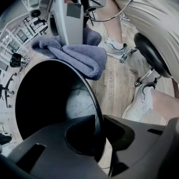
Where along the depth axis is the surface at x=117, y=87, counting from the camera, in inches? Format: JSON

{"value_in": 11.6}

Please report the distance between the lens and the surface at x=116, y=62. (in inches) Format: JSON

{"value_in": 13.1}

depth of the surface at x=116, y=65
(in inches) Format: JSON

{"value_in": 12.9}

